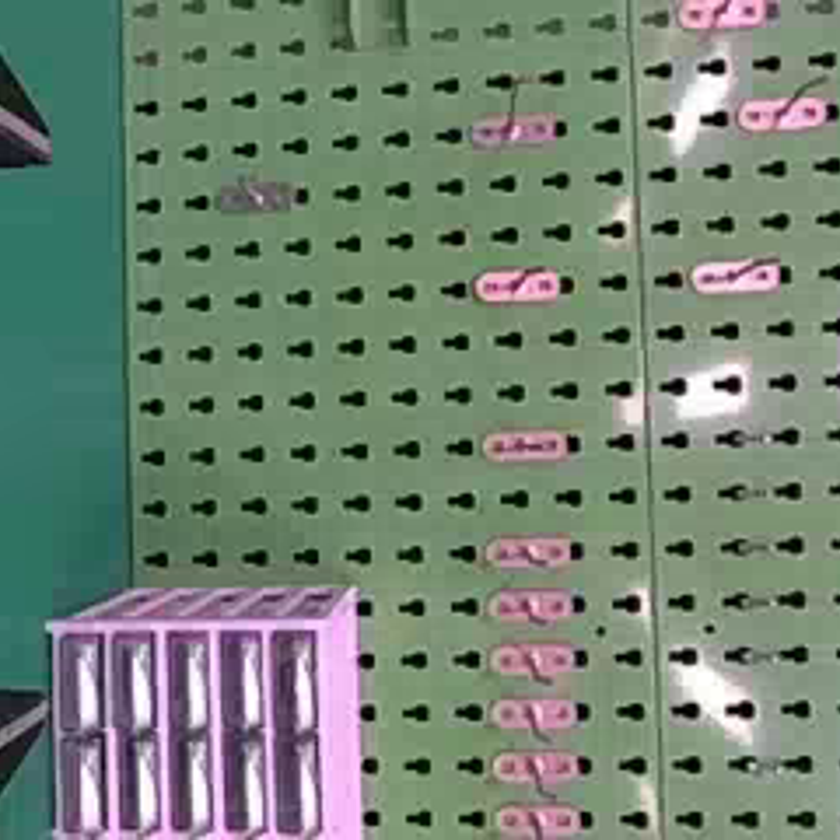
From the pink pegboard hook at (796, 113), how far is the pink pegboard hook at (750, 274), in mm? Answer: 155
